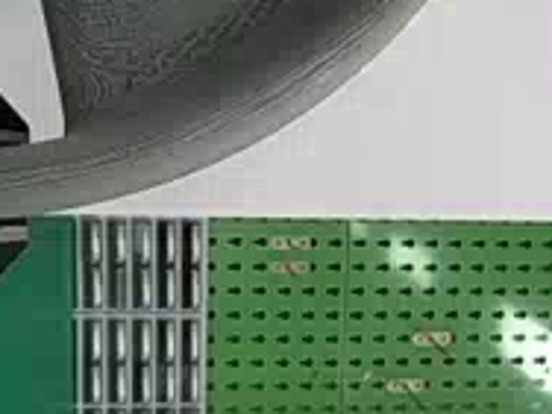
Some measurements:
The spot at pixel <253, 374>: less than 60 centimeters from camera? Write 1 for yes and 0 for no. 0
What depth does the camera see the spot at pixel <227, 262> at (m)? around 1.245 meters
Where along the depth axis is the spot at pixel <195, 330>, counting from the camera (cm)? around 109.6 centimeters
